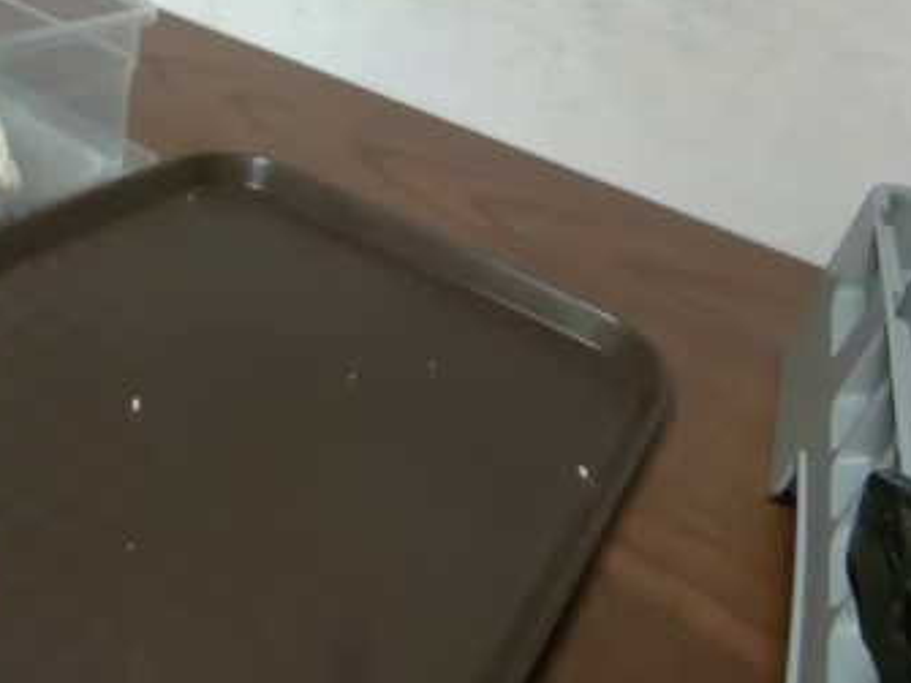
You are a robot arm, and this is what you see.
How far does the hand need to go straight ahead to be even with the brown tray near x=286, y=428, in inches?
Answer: 8.5 inches
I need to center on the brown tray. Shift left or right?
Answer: Left
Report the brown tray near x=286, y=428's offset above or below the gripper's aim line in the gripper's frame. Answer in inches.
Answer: Down: 5.7 inches
